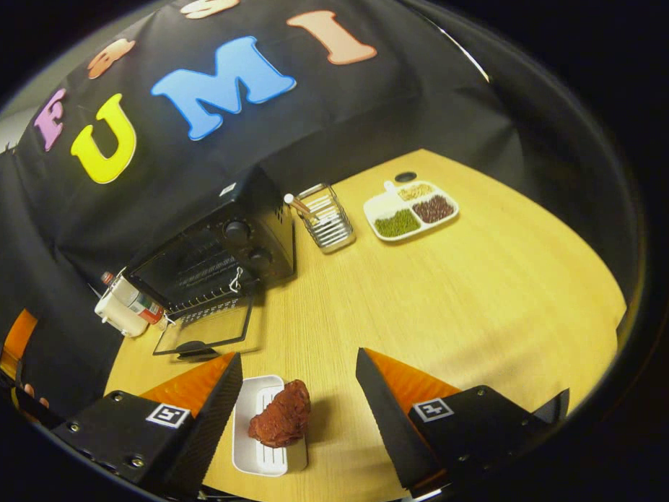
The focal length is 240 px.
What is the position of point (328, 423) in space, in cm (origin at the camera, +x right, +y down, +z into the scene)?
(0.4, 19.5, 17.1)

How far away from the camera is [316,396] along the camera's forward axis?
8.02 inches

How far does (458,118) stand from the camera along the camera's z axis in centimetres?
52.3

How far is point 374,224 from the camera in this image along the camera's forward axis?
40.0 cm

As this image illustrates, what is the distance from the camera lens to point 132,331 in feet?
1.48

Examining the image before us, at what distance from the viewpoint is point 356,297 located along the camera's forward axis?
0.31 metres

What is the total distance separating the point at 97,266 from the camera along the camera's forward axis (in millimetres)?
553

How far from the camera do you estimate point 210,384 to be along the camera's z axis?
8.6 cm

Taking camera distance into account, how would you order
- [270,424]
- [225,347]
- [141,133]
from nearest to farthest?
[270,424] → [225,347] → [141,133]

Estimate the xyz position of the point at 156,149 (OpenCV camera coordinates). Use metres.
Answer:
(-0.509, -0.362, 0.473)

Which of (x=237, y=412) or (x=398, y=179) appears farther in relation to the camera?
(x=398, y=179)

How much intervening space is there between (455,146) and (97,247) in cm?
135.2

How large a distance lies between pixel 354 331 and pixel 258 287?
0.715ft

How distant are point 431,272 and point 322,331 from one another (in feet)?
0.55

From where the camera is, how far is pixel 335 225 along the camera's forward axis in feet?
1.32

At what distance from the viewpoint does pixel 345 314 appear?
0.953 ft

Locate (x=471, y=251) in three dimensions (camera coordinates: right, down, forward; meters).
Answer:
(0.191, -0.002, 0.279)

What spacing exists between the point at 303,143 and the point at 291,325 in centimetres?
52.0

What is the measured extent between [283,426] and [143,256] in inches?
16.15

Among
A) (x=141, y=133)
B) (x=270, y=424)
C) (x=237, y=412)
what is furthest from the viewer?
(x=141, y=133)

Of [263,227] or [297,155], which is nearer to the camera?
[263,227]

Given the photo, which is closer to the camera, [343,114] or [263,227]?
[263,227]

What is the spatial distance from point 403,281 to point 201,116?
66.2 cm
